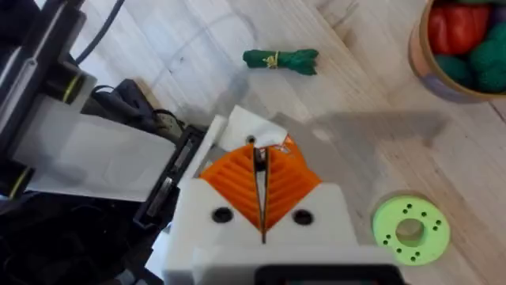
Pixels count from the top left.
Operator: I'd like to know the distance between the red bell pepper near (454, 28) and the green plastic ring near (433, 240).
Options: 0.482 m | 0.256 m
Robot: 0.256 m
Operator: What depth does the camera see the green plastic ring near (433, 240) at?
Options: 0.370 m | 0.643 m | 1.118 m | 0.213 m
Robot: 0.370 m
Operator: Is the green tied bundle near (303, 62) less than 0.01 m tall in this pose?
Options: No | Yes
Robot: No
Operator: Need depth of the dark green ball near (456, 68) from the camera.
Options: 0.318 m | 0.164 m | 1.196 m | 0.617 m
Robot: 0.318 m
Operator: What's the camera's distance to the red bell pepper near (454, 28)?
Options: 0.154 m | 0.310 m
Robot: 0.310 m
